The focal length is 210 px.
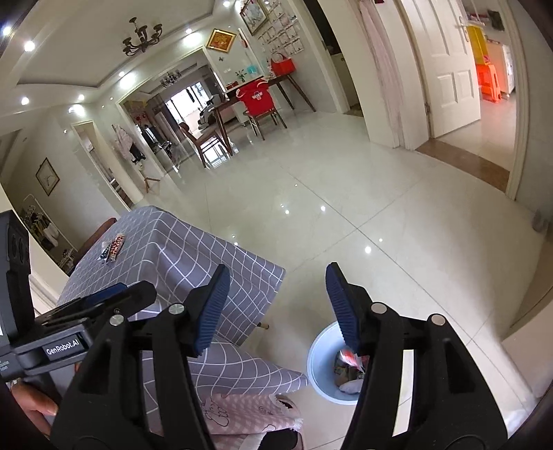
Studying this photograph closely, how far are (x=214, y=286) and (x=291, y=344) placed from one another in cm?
81.8

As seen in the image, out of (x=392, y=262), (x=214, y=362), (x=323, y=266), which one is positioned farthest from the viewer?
(x=323, y=266)

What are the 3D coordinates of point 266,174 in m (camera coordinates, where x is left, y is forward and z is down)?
(0.116, 1.968, -0.378)

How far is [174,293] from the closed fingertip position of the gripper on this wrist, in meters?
0.256

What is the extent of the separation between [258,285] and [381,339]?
1.624 ft

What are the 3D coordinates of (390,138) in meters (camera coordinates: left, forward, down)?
(-0.842, 1.392, -0.574)

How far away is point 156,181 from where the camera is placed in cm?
401.8

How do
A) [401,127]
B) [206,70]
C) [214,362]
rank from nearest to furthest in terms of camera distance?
[214,362], [401,127], [206,70]

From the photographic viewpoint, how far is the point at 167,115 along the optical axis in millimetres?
4334

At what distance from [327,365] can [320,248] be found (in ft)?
1.995

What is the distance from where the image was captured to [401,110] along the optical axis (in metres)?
1.155

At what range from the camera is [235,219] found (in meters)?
1.620

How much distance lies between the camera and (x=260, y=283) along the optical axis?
0.536 meters

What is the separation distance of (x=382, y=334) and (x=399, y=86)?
1486 millimetres

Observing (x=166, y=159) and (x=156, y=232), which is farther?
(x=166, y=159)

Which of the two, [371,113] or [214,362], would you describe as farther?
[371,113]

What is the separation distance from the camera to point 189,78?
13.295ft

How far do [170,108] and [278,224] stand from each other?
4.789 metres

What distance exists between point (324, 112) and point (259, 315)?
2.890 meters

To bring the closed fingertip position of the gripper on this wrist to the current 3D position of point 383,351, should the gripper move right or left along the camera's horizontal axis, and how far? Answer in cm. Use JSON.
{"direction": "right", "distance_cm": 3.4}

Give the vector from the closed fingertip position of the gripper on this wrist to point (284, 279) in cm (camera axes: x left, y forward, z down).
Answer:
(-2.7, 89.2, 28.1)

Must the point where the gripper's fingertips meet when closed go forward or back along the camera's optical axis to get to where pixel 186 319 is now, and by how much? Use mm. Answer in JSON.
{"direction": "back", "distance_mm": 52}

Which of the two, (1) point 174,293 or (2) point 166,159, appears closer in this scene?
(1) point 174,293

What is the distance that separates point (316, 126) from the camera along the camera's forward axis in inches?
94.20

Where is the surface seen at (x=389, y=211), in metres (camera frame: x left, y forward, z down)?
(-0.593, 1.040, -0.017)

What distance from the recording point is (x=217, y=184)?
2.306 meters

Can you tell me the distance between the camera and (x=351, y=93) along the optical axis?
2.312 metres
